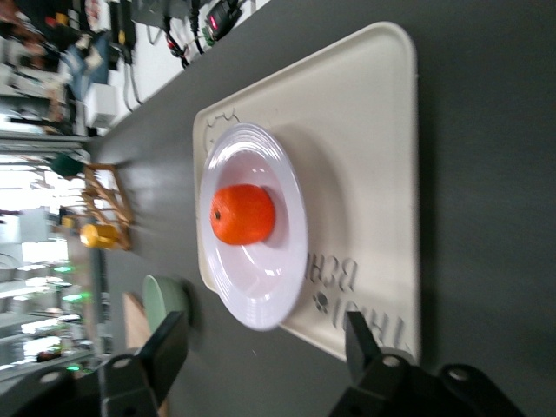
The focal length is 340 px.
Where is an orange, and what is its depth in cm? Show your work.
Location: (241, 208)
Endpoints: (210, 214), (274, 214)
Size in pixels = 274 - 210 = 64 px
Real size: about 6.9 cm
Distance from the camera = focal length * real size / size in pixels = 340 * 6.9 / 64 = 36.7 cm
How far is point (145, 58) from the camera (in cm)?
78.0
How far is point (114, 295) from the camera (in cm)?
124.1
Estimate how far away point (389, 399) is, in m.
0.089
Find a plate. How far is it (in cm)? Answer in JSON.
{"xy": [259, 275], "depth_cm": 41.0}
